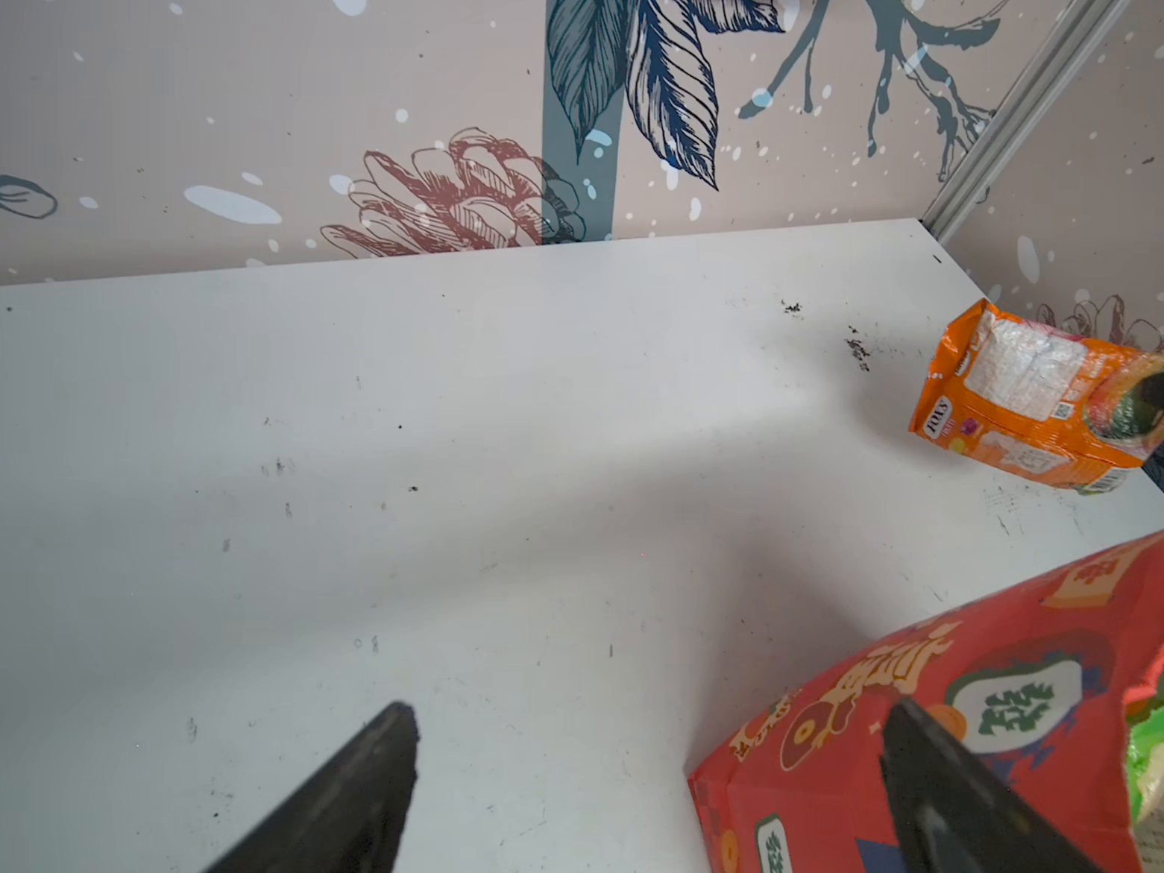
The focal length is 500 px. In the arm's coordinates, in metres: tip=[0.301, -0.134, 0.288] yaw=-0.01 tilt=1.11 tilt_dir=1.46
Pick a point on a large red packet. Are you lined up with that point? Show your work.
Large red packet: pixel (1026, 669)
Spot straight below the gripper: (550, 803)
Offset right in the picture ~ 0.150 m
Offset up in the picture ~ 0.027 m
Picture right, in the arm's axes = (cos(yaw), sin(yaw)) = (cos(-0.01), sin(-0.01)) = (1.000, -0.010)
Picture up, in the arm's axes = (-sin(yaw), cos(yaw)) = (0.010, 1.000)
Move = offset right * picture right + offset up * picture up = 0.150 * (1.000, -0.010) + 0.027 * (0.010, 1.000) = (0.150, 0.025) m
New position = tip + move = (0.301, -0.134) + (0.150, 0.025) = (0.451, -0.109) m
Distance to move = sqrt(0.150**2 + 0.025**2) = 0.152 m
Lined up (within 0.02 m)? 0.152 >= 0.02, so no
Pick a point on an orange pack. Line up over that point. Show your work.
Orange pack: pixel (1031, 402)
Spot straight below the gripper: (550, 803)
Offset right in the picture ~ 0.324 m
Offset up in the picture ~ 0.226 m
Picture right, in the arm's axes = (cos(yaw), sin(yaw)) = (cos(-0.01), sin(-0.01)) = (1.000, -0.010)
Picture up, in the arm's axes = (-sin(yaw), cos(yaw)) = (0.010, 1.000)
Move = offset right * picture right + offset up * picture up = 0.324 * (1.000, -0.010) + 0.226 * (0.010, 1.000) = (0.326, 0.223) m
New position = tip + move = (0.301, -0.134) + (0.326, 0.223) = (0.627, 0.089) m
Distance to move = sqrt(0.326**2 + 0.223**2) = 0.395 m
Lined up already (within 0.02 m)? 0.395 >= 0.02, so no
